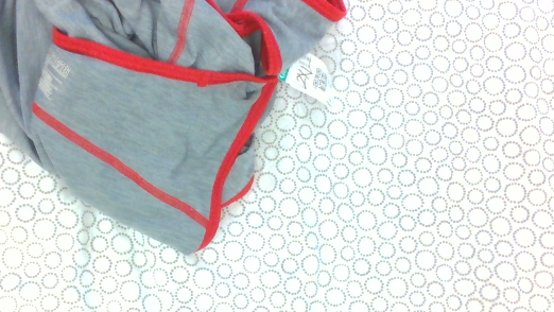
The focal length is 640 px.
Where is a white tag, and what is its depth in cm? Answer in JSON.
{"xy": [311, 80], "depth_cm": 52.1}
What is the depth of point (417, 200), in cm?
53.3
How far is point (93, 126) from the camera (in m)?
0.47
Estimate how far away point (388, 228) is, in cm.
53.0
